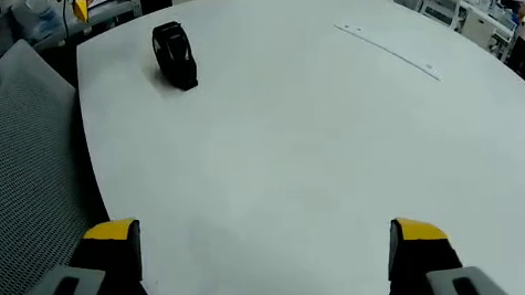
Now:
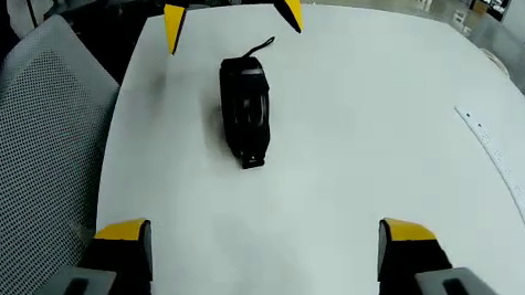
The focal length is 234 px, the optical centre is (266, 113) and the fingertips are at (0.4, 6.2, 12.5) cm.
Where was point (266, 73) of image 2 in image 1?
[184, 28]
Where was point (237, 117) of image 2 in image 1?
[171, 53]
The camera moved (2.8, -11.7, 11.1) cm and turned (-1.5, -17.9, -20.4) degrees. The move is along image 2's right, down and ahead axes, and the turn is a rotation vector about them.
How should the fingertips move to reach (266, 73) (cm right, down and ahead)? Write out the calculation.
In image 1: (184, 28)
Lens distortion: too large to triangulate
Depth ≈ 35.7 cm
Right of the camera = (x - centre x) * depth / focal length = (266 - 266) * 35.7 / 234 = 0.0 cm
Down from the camera = (y - centre y) * depth / focal length = (73 - 113) * 35.7 / 234 = -6.1 cm
From the fingertips = (right, down, depth) - fingertips = (0.0, -6.1, 35.7) - (0.4, 6.2, 12.5) = (-0.4, -12.3, 23.2) cm
If I closed now, would that point be between the fingertips? no
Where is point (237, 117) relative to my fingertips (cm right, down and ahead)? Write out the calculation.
In image 1: (171, 53)
Lens distortion: too large to triangulate
Depth ≈ 21.8 cm
Right of the camera = (x - centre x) * depth / focal length = (237 - 266) * 21.8 / 234 = -2.7 cm
Down from the camera = (y - centre y) * depth / focal length = (117 - 113) * 21.8 / 234 = 0.4 cm
From the fingertips = (right, down, depth) - fingertips = (-2.7, 0.4, 21.8) - (0.4, 6.2, 12.5) = (-3.1, -5.8, 9.3) cm
If I closed now, would that point be between the fingertips? no
